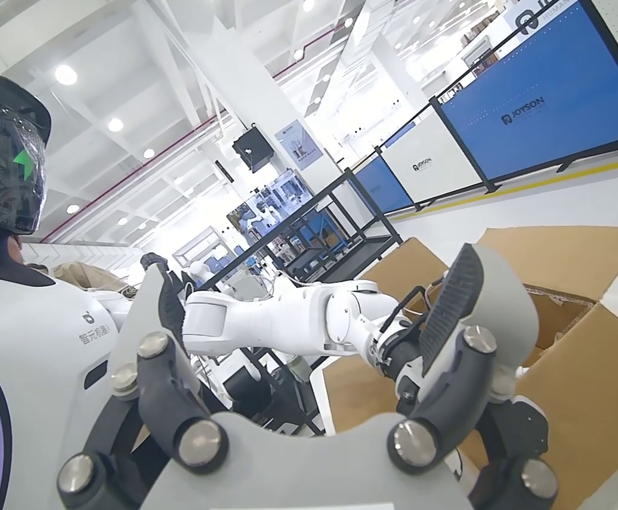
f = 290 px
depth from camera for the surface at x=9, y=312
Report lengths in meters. About 0.347 m.
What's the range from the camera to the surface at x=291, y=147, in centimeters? About 456.6 cm.
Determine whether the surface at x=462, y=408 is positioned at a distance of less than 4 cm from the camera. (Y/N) N.
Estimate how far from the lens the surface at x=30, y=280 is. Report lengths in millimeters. About 408 mm.
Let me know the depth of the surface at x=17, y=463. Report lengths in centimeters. About 30.2 cm.
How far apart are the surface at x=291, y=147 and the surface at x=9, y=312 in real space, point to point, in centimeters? About 455.3 cm.
